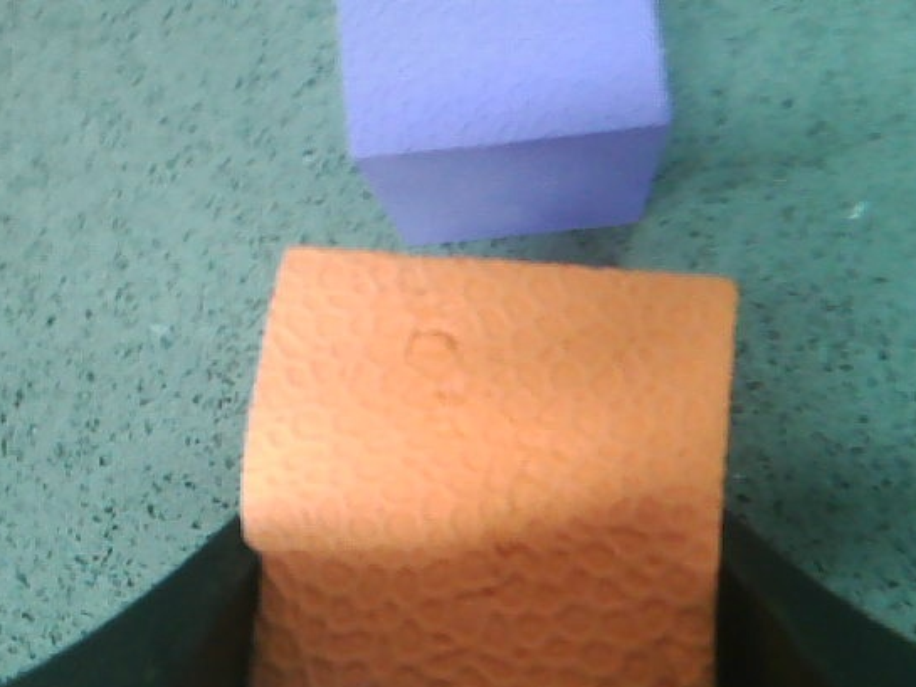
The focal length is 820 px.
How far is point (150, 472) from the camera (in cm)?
21.5
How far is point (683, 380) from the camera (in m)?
0.096
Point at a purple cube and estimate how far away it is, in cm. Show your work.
Position in the image: (505, 116)
Opposite edges: (349, 125), (667, 96)
Span in pixels = sqrt((667 - 349)^2 + (125 - 96)^2) = 319 px
Physical span ≈ 6.0 cm
Distance = focal length * physical span / span in pixels = 820 * 6.0 / 319 = 15.4 cm
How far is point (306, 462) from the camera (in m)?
0.096
